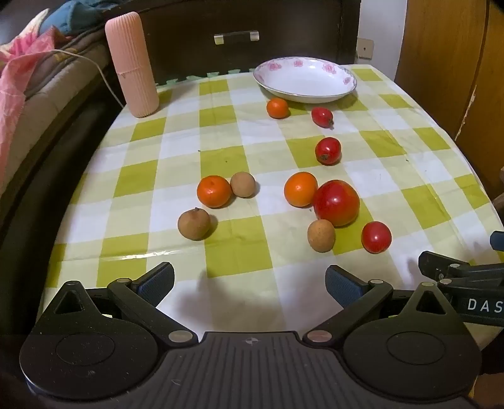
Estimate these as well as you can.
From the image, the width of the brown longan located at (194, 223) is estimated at 2.9 cm.
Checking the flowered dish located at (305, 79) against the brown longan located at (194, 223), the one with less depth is the brown longan.
